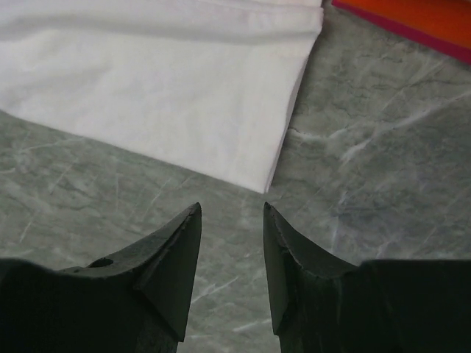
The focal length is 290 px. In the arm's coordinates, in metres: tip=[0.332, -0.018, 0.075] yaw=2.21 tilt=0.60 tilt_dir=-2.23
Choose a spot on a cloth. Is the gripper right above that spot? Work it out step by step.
Cloth: pixel (458, 53)
Spot straight below the gripper: (248, 179)
Offset right in the image ≈ 0.111 m
Offset up in the image ≈ 0.078 m
Image right, in the arm's axes = (cos(yaw), sin(yaw)) = (cos(2.21), sin(2.21)) = (-0.597, 0.803)
Image up, in the arm's axes = (-sin(yaw), cos(yaw)) = (-0.803, -0.597)
Move = offset right · image right + offset up · image up = 0.111 · (-0.597, 0.803) + 0.078 · (-0.803, -0.597) = (-0.129, 0.043) m
New position = tip + move = (0.332, -0.018) + (-0.129, 0.043) = (0.203, 0.025) m
Length of the move = √((-0.129)² + 0.043²) = 0.136 m
Lined up (within 0.02 m)? 0.136 ≥ 0.02, so no
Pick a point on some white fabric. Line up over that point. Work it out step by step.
White fabric: pixel (187, 84)
Spot straight below the gripper: (248, 179)
Offset right in the image ≈ -0.041 m
Offset up in the image ≈ 0.063 m
Image right, in the arm's axes = (cos(yaw), sin(yaw)) = (cos(2.21), sin(2.21)) = (-0.597, 0.803)
Image up, in the arm's axes = (-sin(yaw), cos(yaw)) = (-0.803, -0.597)
Move = offset right · image right + offset up · image up = -0.041 · (-0.597, 0.803) + 0.063 · (-0.803, -0.597) = (-0.026, -0.071) m
New position = tip + move = (0.332, -0.018) + (-0.026, -0.071) = (0.306, -0.089) m
Length of the move = √((-0.026)² + (-0.071)²) = 0.076 m
Lined up before the move (within 0.02 m)? 0.076 ≥ 0.02, so no
